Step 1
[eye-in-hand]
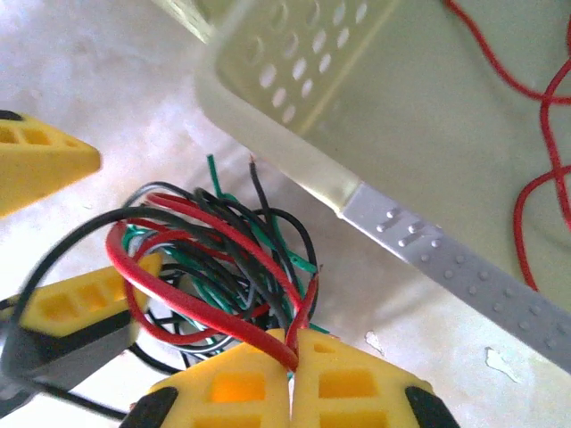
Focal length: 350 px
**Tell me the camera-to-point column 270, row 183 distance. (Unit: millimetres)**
187 mm

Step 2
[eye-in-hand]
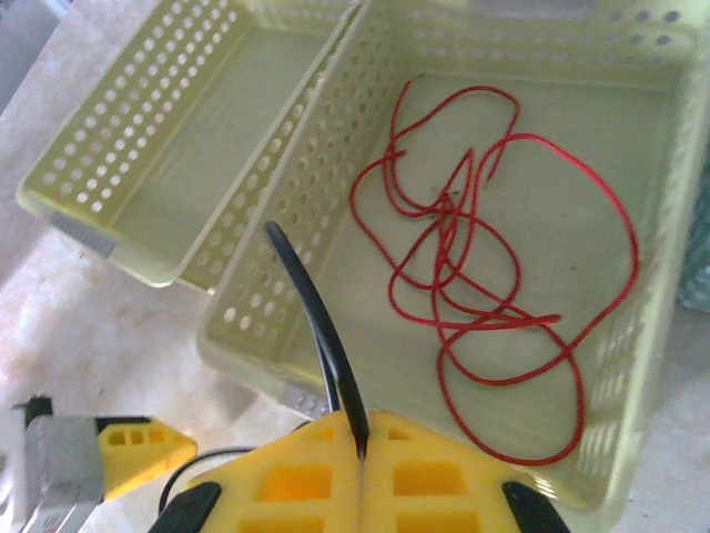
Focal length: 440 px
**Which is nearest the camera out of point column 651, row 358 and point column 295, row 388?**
point column 651, row 358

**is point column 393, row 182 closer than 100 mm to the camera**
nope

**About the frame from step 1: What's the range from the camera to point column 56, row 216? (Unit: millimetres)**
216 mm

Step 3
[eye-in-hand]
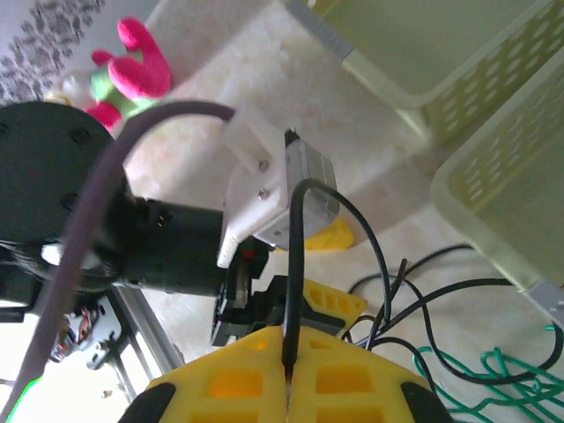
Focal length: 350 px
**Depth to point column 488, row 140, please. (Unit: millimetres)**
171 mm

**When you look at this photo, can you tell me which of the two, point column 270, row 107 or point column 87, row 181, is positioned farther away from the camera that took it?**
point column 270, row 107

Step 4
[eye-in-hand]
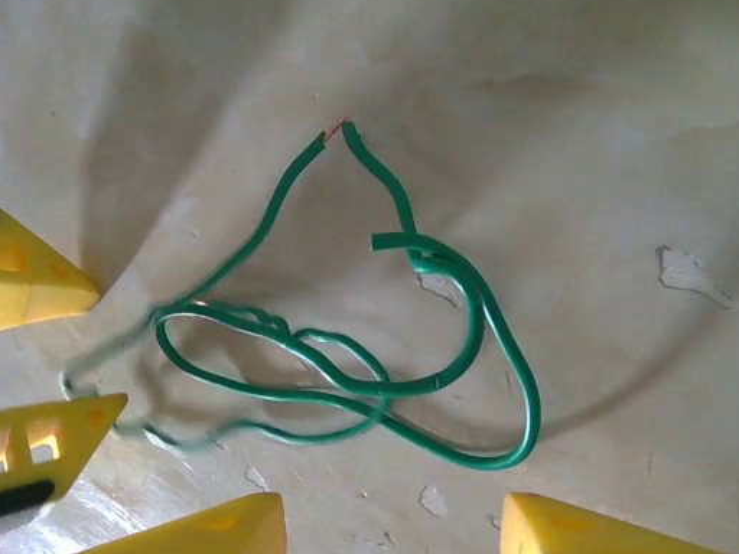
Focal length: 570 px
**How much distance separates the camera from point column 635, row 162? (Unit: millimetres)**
110 mm

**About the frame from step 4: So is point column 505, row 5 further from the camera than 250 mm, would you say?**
nope

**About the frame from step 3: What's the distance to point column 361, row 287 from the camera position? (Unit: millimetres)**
263 mm

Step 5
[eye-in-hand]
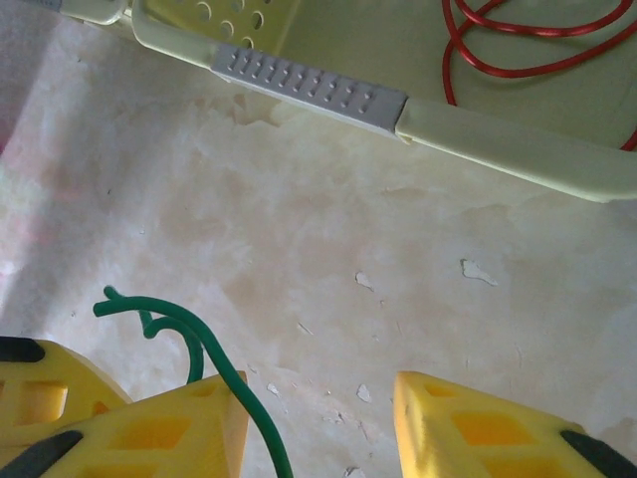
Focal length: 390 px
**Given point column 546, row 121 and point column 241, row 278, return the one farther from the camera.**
point column 241, row 278

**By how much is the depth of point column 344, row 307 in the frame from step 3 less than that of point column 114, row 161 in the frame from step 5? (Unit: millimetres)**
100 mm

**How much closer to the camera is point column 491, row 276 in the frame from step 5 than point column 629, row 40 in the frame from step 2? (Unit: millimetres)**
108 mm

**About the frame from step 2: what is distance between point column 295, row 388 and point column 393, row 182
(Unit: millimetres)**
184 mm

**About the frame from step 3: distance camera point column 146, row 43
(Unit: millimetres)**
417 mm

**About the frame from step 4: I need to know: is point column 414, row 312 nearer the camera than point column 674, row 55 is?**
nope

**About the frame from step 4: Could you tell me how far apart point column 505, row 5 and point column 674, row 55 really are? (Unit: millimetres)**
35 mm

